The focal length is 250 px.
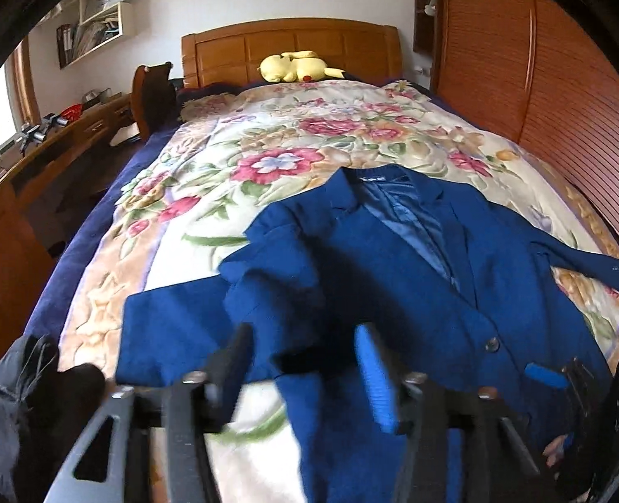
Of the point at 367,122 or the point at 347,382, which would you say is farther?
the point at 367,122

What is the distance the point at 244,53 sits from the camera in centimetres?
115.3

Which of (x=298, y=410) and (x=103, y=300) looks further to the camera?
(x=103, y=300)

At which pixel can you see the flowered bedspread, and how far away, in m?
(296, 126), 0.756 m

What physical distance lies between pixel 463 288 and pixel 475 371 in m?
0.116

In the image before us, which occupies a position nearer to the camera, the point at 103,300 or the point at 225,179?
the point at 103,300

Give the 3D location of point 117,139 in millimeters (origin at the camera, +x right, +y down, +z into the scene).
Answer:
(-998, -608, 964)

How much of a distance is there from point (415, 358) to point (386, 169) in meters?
0.358

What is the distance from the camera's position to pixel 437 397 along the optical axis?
0.059 meters

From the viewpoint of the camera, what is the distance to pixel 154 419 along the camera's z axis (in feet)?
0.189

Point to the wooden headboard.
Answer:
(292,47)

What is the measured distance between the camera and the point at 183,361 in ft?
0.716

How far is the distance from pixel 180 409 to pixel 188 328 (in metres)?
0.210

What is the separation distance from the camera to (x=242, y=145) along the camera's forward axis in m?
0.641

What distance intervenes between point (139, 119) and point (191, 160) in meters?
0.490

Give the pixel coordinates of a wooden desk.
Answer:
(44, 155)

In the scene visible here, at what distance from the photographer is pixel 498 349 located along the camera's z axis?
20.5cm

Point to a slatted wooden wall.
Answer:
[560, 93]

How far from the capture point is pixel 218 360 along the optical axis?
0.079m

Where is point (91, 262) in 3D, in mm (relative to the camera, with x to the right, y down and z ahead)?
(-389, 11, 333)

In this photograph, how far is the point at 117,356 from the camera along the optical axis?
223mm
